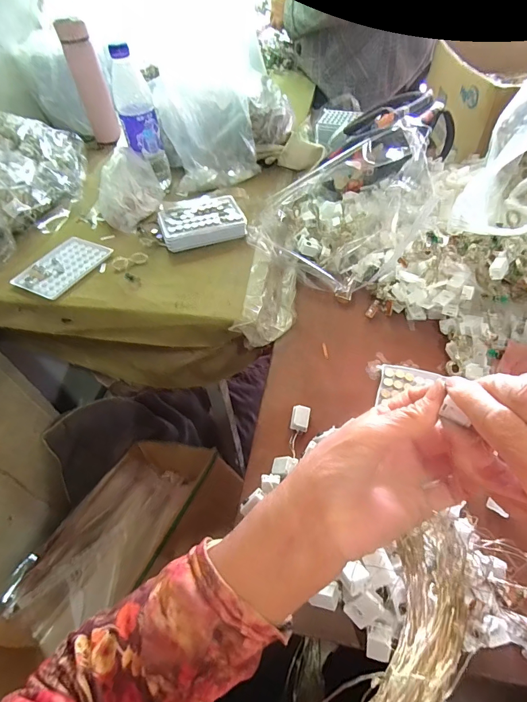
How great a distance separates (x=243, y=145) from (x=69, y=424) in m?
0.68

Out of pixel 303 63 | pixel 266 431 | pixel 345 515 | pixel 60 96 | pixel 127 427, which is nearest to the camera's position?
pixel 345 515

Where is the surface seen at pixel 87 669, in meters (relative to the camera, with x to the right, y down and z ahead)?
(-0.105, 0.189, 0.225)

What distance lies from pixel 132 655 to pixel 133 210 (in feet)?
2.13

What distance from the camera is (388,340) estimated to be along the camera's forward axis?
1.696ft

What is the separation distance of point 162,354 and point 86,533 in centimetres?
45.2

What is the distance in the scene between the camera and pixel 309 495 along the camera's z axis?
0.21 meters

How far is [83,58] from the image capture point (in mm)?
873

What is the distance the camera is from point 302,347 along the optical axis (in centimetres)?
51.6

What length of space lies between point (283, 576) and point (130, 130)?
0.77 meters

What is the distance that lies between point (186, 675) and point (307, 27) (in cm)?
139.7

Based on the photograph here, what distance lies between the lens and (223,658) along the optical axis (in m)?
0.21

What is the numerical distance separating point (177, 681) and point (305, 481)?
13.2 cm

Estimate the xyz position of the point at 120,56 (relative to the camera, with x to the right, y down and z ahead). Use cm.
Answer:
(-23.9, -49.4, 63.4)

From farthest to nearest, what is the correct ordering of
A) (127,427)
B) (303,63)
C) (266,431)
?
(303,63)
(127,427)
(266,431)

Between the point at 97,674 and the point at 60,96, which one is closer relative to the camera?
the point at 97,674

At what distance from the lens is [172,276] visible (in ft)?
1.90

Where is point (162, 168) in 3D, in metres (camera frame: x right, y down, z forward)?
(-0.202, -0.365, 0.758)

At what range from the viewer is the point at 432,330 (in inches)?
20.85

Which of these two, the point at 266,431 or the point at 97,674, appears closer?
the point at 97,674

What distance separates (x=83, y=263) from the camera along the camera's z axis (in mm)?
616

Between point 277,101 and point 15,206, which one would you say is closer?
point 15,206

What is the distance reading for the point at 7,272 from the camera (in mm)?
620
